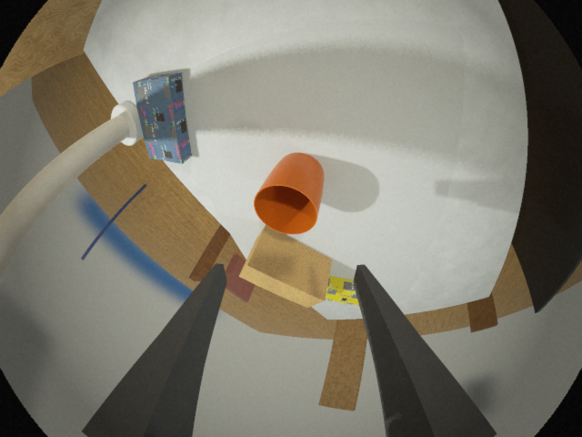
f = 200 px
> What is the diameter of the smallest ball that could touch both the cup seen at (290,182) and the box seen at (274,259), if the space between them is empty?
Approximately 97mm.
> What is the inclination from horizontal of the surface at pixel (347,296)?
Approximately 1°.
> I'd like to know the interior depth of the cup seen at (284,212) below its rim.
Approximately 79mm.
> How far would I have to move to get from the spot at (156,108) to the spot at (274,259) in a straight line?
Approximately 309mm.
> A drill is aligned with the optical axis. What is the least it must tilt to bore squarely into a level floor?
Approximately 47°.
